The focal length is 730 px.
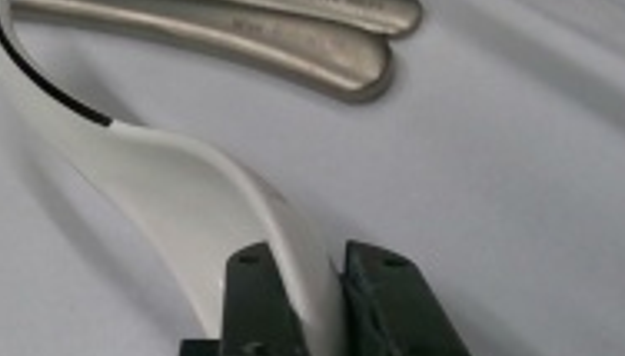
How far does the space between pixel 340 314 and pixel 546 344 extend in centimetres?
5.1

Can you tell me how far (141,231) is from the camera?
147mm

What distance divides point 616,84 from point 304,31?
0.222ft

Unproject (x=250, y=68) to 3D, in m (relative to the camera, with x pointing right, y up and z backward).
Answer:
(-0.015, 0.026, -0.175)

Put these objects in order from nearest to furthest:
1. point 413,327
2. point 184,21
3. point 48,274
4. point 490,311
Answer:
point 413,327
point 490,311
point 48,274
point 184,21

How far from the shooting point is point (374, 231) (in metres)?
0.143

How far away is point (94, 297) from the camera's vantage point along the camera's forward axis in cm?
14.6

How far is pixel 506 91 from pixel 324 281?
0.081 meters

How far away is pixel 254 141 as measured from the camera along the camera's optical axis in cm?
16.2

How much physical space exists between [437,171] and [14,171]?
3.85 inches

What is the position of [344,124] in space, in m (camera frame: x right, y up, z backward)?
(0.006, 0.011, -0.160)

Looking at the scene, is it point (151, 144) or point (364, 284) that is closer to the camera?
point (364, 284)

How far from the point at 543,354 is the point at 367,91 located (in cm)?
6.7

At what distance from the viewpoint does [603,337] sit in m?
0.124

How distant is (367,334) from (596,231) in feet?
0.225

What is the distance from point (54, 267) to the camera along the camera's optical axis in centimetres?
15.2

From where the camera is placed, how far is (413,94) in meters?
0.162

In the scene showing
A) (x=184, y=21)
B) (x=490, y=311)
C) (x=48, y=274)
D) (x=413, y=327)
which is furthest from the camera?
(x=184, y=21)

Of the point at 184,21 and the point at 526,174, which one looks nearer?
the point at 526,174

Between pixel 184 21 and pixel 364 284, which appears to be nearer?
pixel 364 284

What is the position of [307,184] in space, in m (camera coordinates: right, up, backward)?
(-0.001, -0.002, -0.153)

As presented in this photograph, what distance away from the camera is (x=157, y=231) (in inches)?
5.58

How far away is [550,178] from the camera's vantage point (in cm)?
14.2
